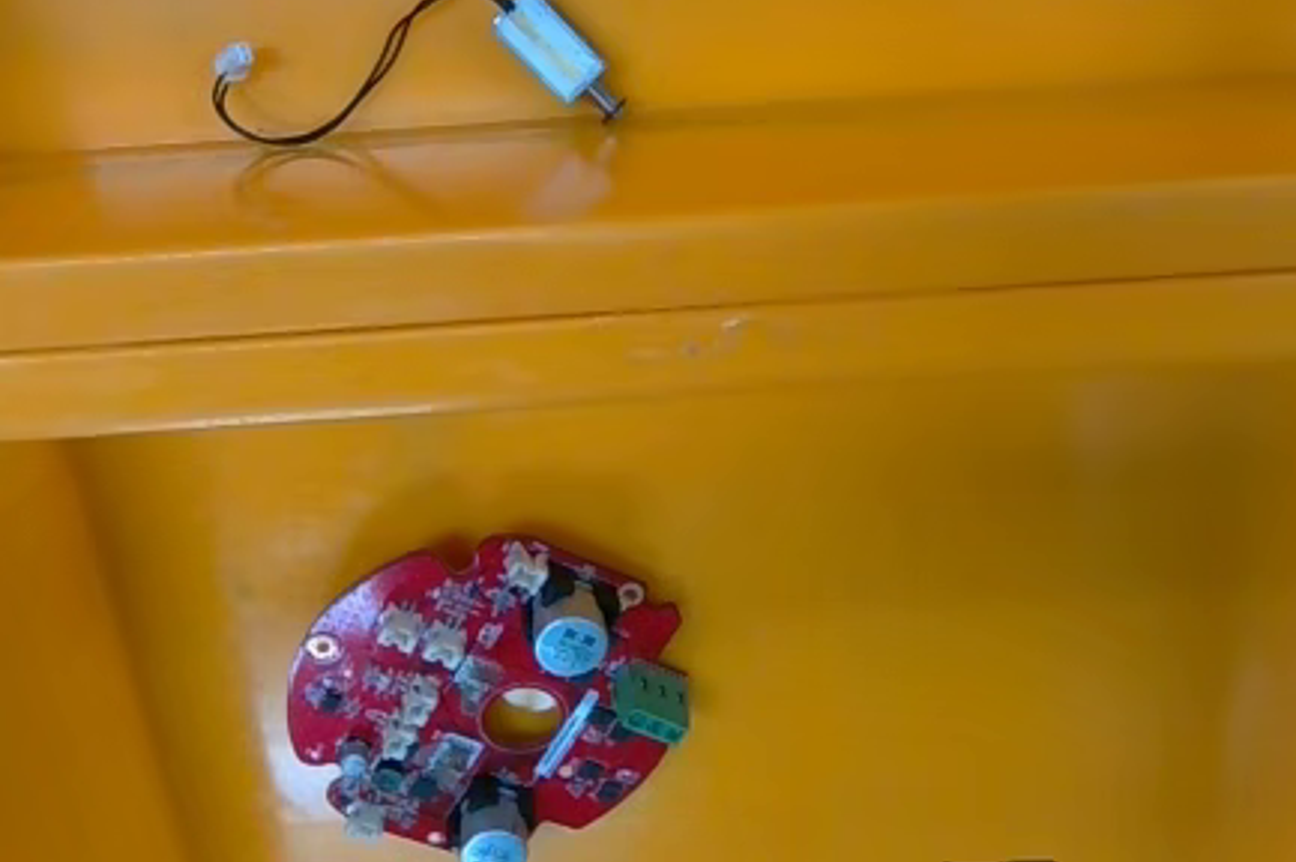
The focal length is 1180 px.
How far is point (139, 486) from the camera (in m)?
0.264
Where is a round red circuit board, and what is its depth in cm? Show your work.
Pixel: (495, 692)
Edge pixels: (330, 806), (646, 583)
Span in the image = √((646 - 330)² + (806 - 583)²) = 387 px
Actual span ≈ 9.5 cm
Depth = focal length × actual span / span in the image = 1180 × 9.5 / 387 = 29.0 cm
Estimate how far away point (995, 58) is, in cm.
23.4
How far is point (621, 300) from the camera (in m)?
0.183
